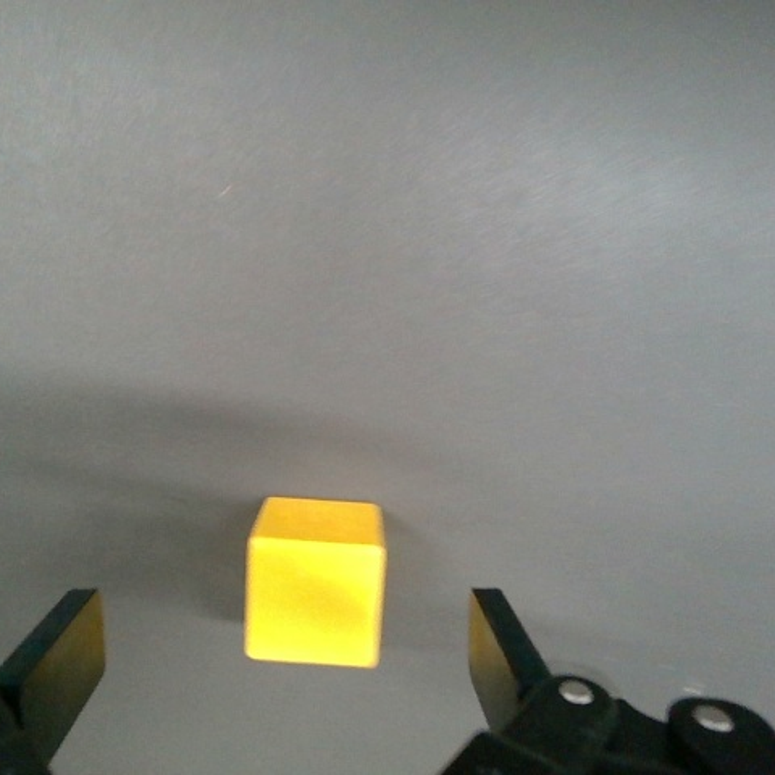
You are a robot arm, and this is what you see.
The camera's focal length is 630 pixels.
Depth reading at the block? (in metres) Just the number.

0.237

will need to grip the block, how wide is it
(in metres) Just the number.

0.053

